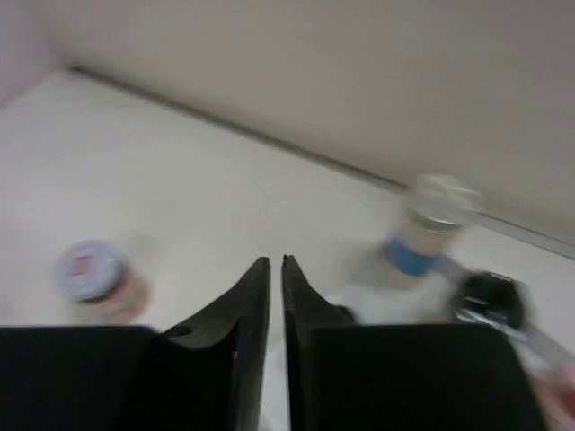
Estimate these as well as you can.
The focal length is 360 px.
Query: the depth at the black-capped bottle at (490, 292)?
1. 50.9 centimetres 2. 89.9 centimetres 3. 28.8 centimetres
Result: 3
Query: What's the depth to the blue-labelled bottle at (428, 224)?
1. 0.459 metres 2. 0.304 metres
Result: 2
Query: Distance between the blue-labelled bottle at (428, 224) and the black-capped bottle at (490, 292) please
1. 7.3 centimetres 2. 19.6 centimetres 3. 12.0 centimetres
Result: 1
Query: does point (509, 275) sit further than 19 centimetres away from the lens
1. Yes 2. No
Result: 1
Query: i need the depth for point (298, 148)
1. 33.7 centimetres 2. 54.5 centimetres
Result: 2
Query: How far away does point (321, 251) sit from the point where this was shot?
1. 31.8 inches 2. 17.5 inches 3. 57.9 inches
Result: 2
